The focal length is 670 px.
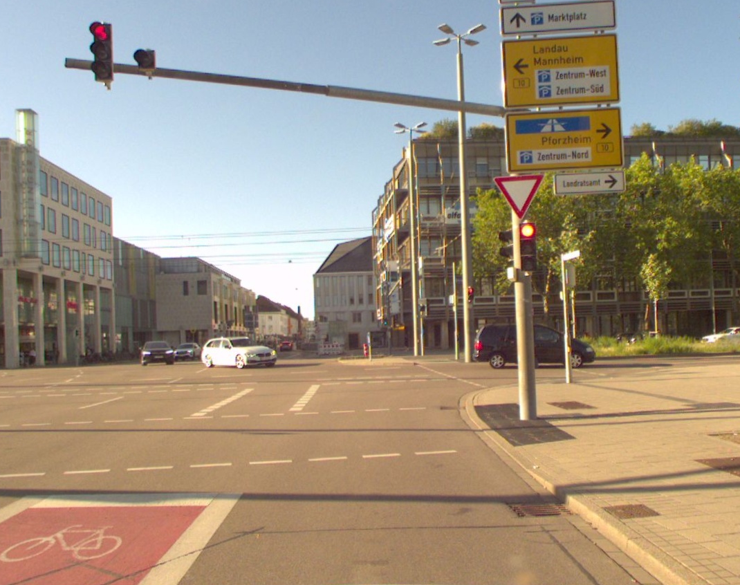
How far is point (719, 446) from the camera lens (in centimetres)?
775

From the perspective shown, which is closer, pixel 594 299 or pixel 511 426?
pixel 511 426

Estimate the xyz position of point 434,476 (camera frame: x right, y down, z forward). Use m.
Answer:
(0.68, 1.92, 6.97)

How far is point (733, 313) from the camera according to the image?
69456 millimetres

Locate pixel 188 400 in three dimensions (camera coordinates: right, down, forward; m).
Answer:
(-4.40, 2.62, 16.14)

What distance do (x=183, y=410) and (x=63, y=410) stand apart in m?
2.88

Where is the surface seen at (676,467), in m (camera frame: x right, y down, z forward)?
(3.14, 1.78, 6.78)

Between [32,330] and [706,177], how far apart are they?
70.5 meters

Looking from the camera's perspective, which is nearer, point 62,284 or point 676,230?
point 676,230

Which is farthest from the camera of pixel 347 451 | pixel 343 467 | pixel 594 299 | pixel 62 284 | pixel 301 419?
pixel 62 284

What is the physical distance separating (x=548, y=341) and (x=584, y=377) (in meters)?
5.08

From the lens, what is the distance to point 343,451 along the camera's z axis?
8.63 m

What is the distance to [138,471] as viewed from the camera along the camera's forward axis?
748 cm

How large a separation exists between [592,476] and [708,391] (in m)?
9.12

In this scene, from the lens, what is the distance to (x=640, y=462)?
7194mm

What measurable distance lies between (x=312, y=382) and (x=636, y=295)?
183 ft

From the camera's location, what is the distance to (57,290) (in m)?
71.8

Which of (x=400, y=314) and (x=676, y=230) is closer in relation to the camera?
(x=676, y=230)

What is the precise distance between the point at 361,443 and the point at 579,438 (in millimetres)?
2936

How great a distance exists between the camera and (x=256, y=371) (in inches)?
1080

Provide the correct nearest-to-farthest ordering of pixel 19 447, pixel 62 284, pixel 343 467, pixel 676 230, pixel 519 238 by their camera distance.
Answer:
pixel 343 467 < pixel 19 447 < pixel 676 230 < pixel 519 238 < pixel 62 284

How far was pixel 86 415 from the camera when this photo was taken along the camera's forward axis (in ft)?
43.5

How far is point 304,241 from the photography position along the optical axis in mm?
37418
